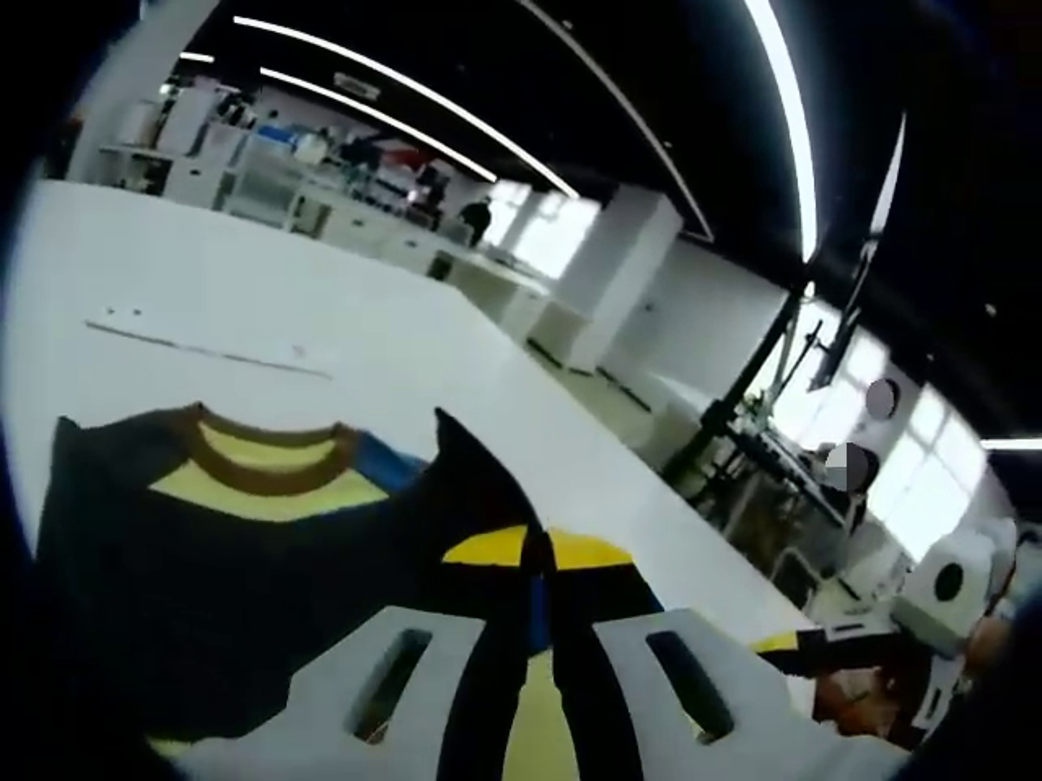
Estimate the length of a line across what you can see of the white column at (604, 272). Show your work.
Real size ≈ 101.1 cm
Edges: (577, 257), (642, 295)
Apparent size = √((642 − 577)² + (295 − 257)²) = 75 px
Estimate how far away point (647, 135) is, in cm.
262.2
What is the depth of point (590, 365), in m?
4.646
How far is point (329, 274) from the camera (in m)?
0.521
